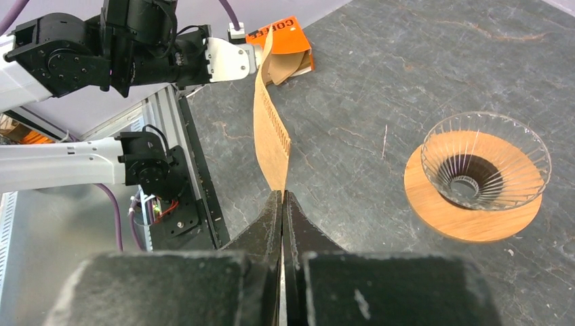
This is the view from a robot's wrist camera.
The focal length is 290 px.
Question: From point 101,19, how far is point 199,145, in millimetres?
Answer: 331

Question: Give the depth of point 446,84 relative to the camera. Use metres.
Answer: 0.514

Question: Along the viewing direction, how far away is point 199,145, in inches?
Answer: 24.7

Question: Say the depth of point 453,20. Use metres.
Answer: 0.575

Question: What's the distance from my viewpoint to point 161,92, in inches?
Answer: 29.6

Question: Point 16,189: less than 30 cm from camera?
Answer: nope

